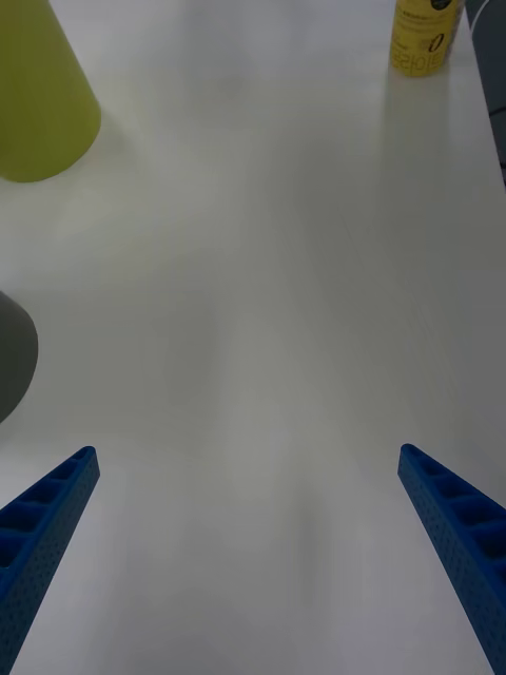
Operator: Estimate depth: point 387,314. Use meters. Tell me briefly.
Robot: Point 387,314 lies at roughly 0.356 meters from the camera.
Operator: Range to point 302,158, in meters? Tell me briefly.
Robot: The estimated depth of point 302,158 from the camera is 0.434 meters.
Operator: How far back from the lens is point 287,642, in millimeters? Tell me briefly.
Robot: The camera sees point 287,642 at a depth of 294 millimeters.
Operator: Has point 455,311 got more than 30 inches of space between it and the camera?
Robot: No
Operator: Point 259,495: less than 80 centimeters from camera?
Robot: Yes
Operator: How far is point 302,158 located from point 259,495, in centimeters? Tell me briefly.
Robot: Measured in 3D, the distance from point 302,158 to point 259,495 is 33.4 centimeters.
